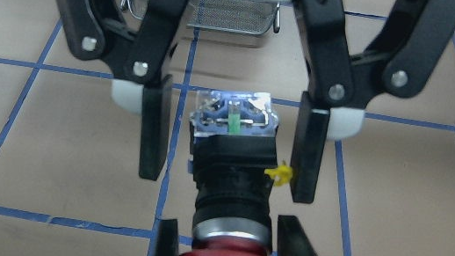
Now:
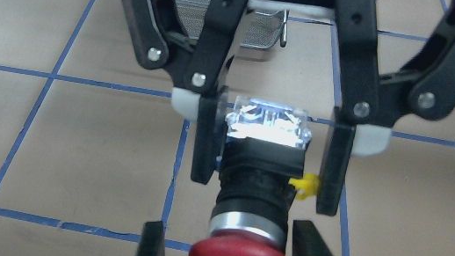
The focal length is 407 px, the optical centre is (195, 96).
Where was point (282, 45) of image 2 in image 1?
[275, 31]
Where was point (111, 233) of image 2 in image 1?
[104, 227]
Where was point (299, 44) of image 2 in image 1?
[293, 29]
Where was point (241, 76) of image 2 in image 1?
[235, 63]
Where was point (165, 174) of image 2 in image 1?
hidden
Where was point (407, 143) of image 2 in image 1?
[404, 128]
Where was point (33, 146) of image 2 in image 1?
[20, 139]
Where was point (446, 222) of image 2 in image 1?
[446, 207]
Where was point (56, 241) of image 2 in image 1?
[46, 237]
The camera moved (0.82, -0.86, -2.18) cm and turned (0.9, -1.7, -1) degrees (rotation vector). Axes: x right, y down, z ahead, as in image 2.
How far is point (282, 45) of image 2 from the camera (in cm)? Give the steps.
Match in image 1: (275, 31)
Lens distortion: small
With the camera's turn undone = (275, 31) rotated by (-0.9, 1.7, 1) degrees = (288, 39)
Shift in x = 288 − 282 = 6 px, too small to triangulate
Depth ≈ 75.1 cm
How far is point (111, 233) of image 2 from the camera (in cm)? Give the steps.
Match in image 1: (104, 227)
Lens distortion: small
With the camera's turn undone = (104, 227) rotated by (-0.9, 1.7, 1) degrees = (114, 232)
Shift in x = 114 − 111 = 3 px, too small to triangulate
Depth ≈ 53.0 cm
